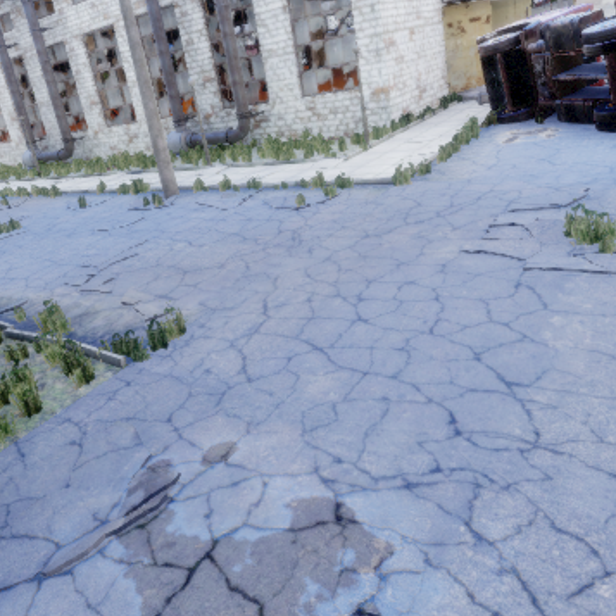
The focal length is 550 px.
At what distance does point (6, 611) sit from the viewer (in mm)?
4111

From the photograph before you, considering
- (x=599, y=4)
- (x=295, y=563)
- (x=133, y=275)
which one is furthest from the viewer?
(x=599, y=4)

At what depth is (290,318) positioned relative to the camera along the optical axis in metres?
7.86

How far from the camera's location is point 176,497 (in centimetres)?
496

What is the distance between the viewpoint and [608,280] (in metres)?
7.52

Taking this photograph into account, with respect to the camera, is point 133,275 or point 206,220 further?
point 206,220

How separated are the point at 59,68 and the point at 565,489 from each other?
210 ft

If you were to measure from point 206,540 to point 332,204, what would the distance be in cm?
971

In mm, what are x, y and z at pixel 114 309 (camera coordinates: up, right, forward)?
(-2, -3324, 9148)

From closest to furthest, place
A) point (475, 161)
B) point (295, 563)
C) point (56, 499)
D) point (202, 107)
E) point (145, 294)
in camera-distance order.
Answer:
point (295, 563) → point (56, 499) → point (145, 294) → point (475, 161) → point (202, 107)

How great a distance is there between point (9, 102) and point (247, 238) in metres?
31.4

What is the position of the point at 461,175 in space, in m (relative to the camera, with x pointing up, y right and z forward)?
(3.28, 3.64, 13.59)

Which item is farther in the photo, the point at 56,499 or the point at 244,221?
the point at 244,221

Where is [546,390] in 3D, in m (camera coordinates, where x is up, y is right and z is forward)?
(-0.74, 2.21, 5.66)

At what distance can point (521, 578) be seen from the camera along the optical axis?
12.9 feet

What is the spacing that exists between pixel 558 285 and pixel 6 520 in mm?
6882

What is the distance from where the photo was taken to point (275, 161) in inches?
754

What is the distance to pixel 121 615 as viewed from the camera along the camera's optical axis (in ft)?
13.1

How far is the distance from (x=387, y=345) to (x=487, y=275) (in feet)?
7.59

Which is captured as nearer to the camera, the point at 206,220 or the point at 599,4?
the point at 206,220

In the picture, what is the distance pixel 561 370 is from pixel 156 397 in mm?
4346

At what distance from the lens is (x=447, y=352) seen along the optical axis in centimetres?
649

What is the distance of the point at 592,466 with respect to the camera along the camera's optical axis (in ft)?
15.5
